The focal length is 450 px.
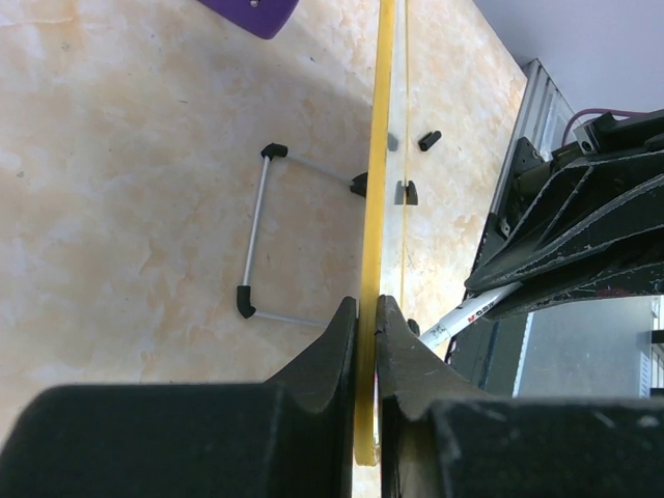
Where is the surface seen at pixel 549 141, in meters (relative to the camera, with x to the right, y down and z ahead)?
(0.381, -0.188, 0.753)

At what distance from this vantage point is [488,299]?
204 millimetres

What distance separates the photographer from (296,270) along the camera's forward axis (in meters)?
0.400

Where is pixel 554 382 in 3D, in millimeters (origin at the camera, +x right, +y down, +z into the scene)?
(309, 186, 597)

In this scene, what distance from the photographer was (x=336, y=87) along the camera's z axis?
479 millimetres

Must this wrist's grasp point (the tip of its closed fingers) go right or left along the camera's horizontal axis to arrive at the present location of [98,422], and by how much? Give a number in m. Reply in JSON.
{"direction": "left", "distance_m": 0.029}

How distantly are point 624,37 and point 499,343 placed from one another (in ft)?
1.896

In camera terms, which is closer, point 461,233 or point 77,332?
point 77,332

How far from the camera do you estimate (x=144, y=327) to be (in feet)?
1.045

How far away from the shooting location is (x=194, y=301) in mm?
342

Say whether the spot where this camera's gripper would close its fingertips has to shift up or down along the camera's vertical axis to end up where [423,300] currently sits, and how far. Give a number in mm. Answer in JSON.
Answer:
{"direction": "down", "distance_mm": 37}

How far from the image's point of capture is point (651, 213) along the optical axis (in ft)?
0.504

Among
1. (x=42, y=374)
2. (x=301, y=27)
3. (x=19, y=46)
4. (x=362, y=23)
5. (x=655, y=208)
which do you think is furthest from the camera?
(x=362, y=23)

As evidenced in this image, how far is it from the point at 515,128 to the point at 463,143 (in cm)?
16.0

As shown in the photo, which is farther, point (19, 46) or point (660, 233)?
point (19, 46)

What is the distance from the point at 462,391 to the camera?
0.074 meters

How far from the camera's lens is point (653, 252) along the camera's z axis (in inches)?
6.47

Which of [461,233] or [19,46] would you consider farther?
[461,233]

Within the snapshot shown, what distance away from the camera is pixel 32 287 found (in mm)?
287

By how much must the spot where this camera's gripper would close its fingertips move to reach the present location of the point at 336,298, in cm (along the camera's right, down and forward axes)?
(-0.7, 2.7, 27.0)

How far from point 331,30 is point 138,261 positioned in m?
0.329

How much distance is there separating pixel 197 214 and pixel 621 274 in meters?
0.292

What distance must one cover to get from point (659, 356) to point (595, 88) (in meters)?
0.542

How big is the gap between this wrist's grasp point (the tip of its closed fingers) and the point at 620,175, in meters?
0.125

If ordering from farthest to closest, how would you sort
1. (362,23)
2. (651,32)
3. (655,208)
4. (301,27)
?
(651,32)
(362,23)
(301,27)
(655,208)

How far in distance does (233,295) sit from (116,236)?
0.094 meters

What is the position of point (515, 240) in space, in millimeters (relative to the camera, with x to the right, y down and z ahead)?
(91, -4, 216)
